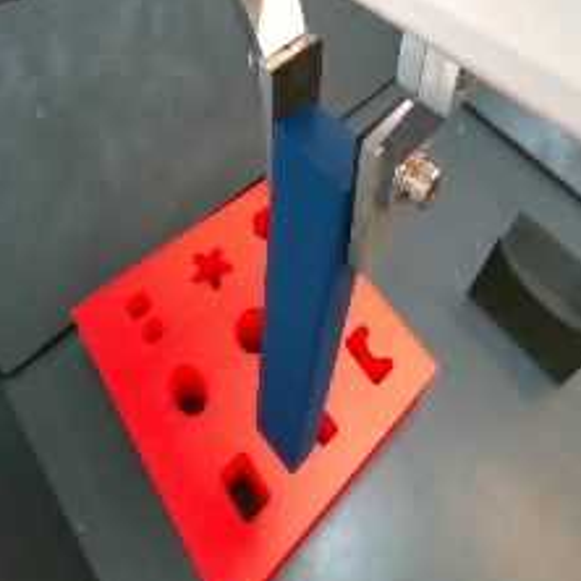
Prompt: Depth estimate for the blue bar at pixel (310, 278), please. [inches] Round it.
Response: Approximately 6 inches.

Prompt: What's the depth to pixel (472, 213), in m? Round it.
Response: Approximately 0.52 meters.

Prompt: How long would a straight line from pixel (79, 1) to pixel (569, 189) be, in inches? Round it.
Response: Approximately 24 inches.

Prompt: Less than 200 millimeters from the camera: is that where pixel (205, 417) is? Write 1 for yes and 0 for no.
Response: 0

